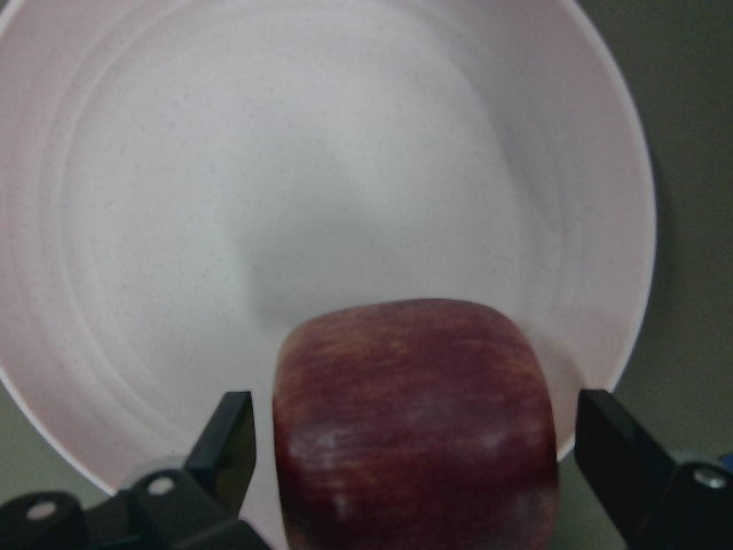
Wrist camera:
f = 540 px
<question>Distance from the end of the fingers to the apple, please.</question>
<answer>1.9 inches</answer>
